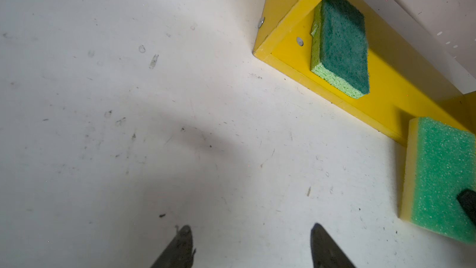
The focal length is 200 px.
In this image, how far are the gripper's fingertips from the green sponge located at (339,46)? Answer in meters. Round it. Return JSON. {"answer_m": 0.19}
